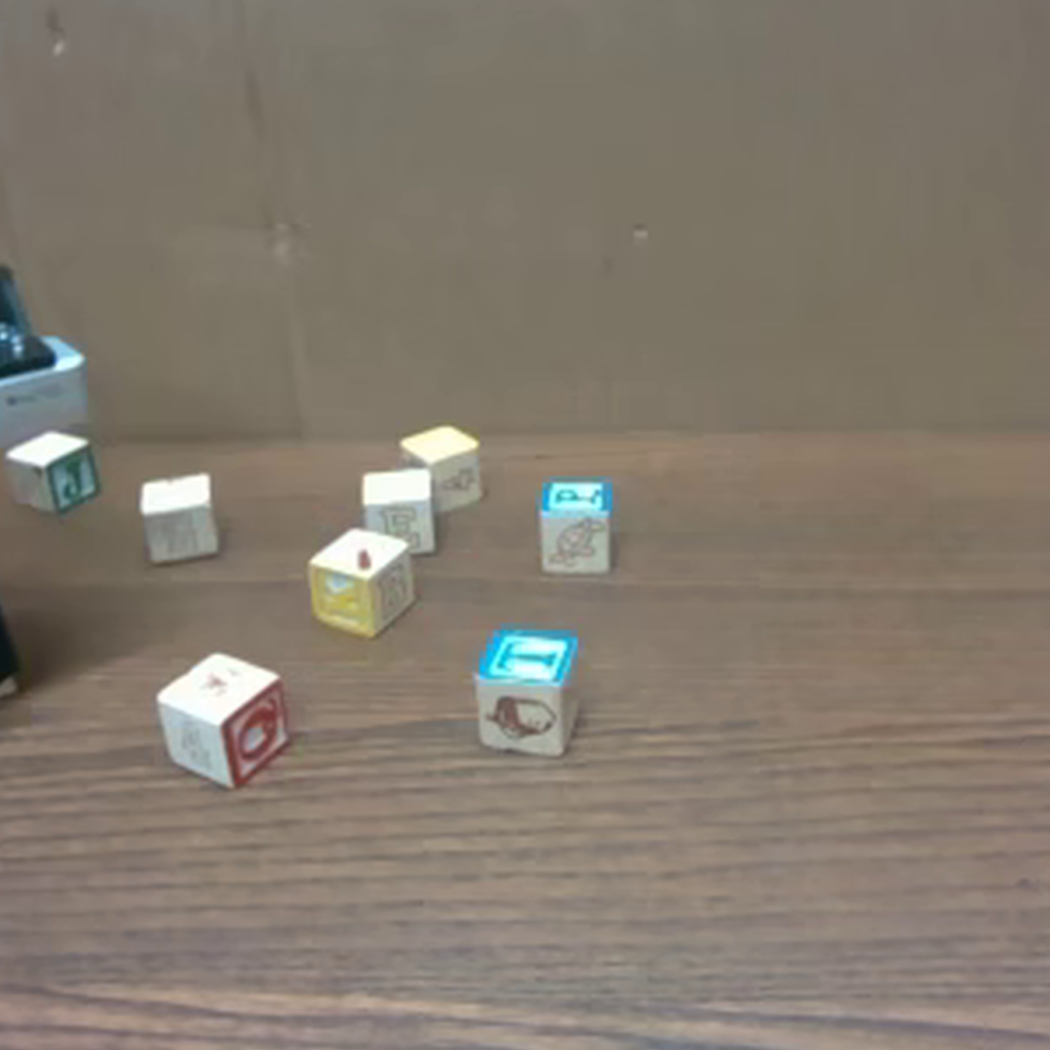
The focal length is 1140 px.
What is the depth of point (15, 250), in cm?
62.5
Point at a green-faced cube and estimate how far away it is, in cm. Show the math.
Pixel: (50, 495)
Edges: (11, 482), (94, 465)
Size in pixels = sqrt((94 - 11)^2 + (482 - 465)^2) = 85 px
Physical size ≈ 4.1 cm
Depth = focal length * physical size / size in pixels = 1140 * 4.1 / 85 = 55.0 cm
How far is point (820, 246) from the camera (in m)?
0.590
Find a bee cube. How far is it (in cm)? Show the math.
Pixel: (523, 684)
Edges: (526, 631), (526, 750)
Size in pixels = 750 - 631 = 119 px
Physical size ≈ 4.1 cm
Depth = focal length * physical size / size in pixels = 1140 * 4.1 / 119 = 39.3 cm
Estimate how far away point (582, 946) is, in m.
0.317
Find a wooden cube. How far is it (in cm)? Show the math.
Pixel: (222, 705)
Edges: (173, 759), (279, 679)
Size in pixels = sqrt((279 - 173)^2 + (759 - 679)^2) = 133 px
Physical size ≈ 4.7 cm
Depth = focal length * physical size / size in pixels = 1140 * 4.7 / 133 = 40.3 cm
